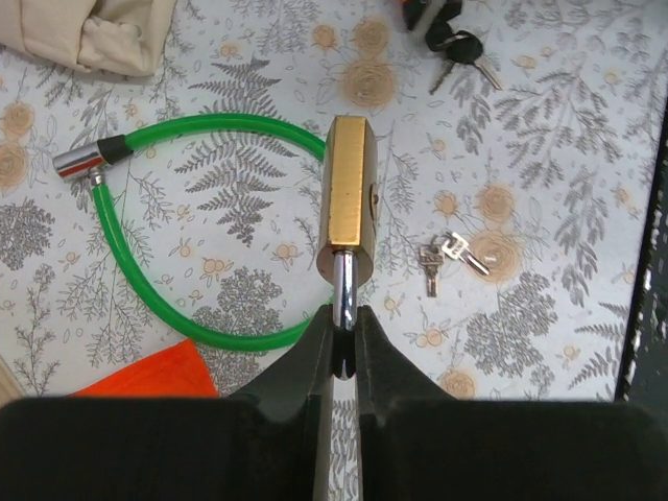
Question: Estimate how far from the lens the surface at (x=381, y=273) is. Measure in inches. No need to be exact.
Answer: around 14 inches

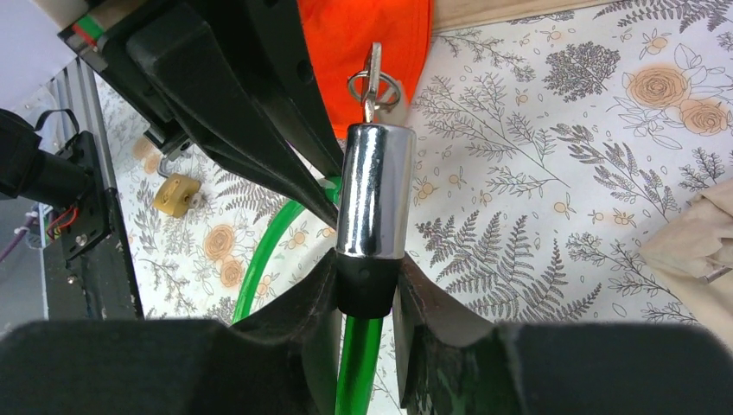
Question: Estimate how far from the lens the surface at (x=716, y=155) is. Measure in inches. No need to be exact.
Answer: around 11 inches

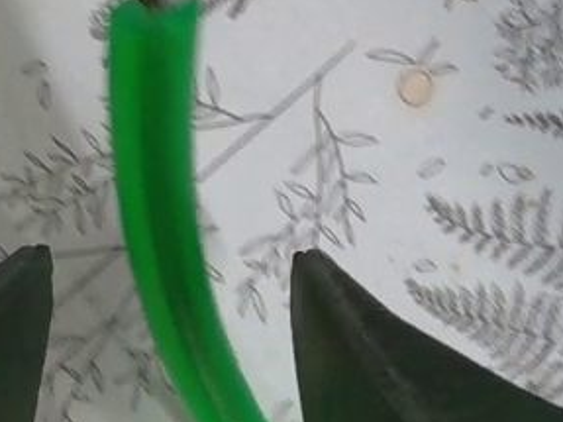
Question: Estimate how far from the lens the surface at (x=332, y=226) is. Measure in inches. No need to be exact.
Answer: around 8 inches

